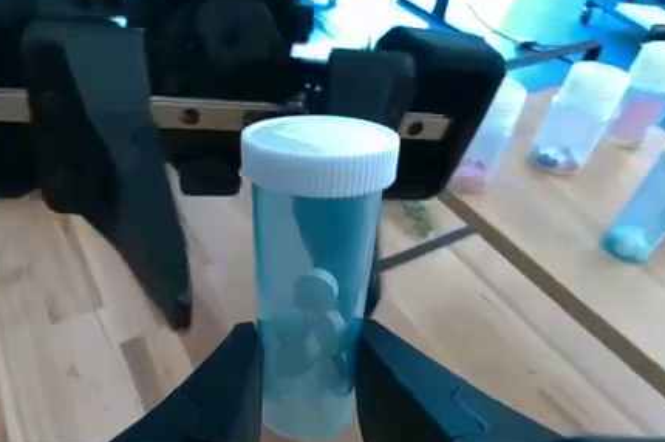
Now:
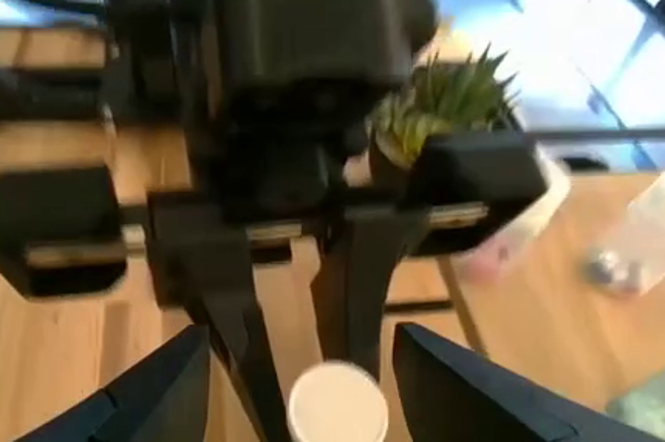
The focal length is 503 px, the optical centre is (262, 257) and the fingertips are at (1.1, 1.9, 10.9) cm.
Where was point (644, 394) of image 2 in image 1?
[626, 222]
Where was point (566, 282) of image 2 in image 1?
[529, 175]
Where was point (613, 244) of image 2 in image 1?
[547, 140]
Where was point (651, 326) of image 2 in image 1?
[596, 188]
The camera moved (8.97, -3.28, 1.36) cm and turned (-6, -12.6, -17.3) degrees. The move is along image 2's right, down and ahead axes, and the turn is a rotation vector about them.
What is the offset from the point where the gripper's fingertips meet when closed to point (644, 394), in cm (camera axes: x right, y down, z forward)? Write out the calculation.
Same point in image 1: (626, 222)
Lens distortion: small
Corrected for the turn = (626, 222) rotated by (6, 12.6, 17.3) degrees = (830, 310)
Shift in x = 830 − 644 = 186 px
Pixels from centre = 830 − 262 = 568 px
Depth = (focal length × move right − pixels from centre × move ahead) ÷ shift = (503 × 8.97 − 568 × 1.36) ÷ 186 = (4511.91 − 772.48) ÷ 186 = 3739.43 ÷ 186 = 20.1 cm
Right of the camera ≈ 15.5 cm
Down from the camera ≈ 5.6 cm
Offset = (right, down, depth) − fingertips = (15.5, 5.6, 20.1) − (1.1, 1.9, 10.9) = (14.4, 3.7, 9.2) cm
Between the fingers? no
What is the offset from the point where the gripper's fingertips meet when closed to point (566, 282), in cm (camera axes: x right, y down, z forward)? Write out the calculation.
Same point in image 1: (529, 175)
Lens distortion: small
Corrected for the turn = (529, 175) rotated by (6, 12.6, 17.3) degrees = (722, 220)
Shift in x = 722 − 566 = 156 px
Pixels from centre = 722 − 262 = 460 px
Depth = (focal length × move right − pixels from centre × move ahead) ÷ shift = (503 × 8.97 − 460 × 1.36) ÷ 156 = (4511.91 − 625.6) ÷ 156 = 3886.31 ÷ 156 = 24.9 cm
Right of the camera ≈ 15.2 cm
Down from the camera ≈ 1.2 cm
Offset = (right, down, depth) − fingertips = (15.2, 1.2, 24.9) − (1.1, 1.9, 10.9) = (14.1, -0.7, 14.0) cm
Between the fingers? no
